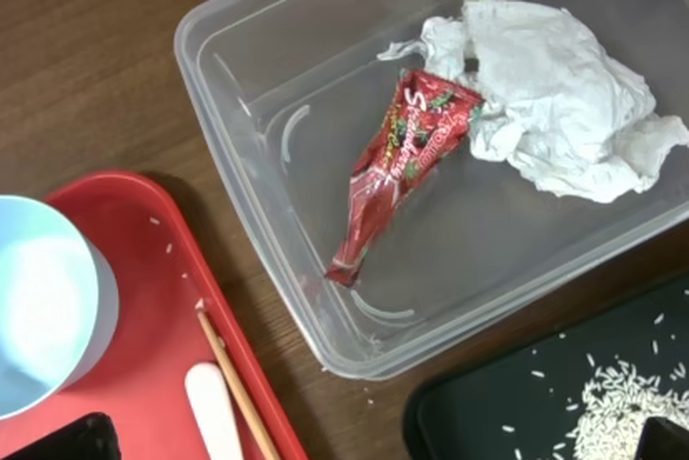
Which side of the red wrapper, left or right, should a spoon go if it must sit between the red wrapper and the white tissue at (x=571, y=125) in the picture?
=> right
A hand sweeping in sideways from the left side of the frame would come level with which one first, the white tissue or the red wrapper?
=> the red wrapper
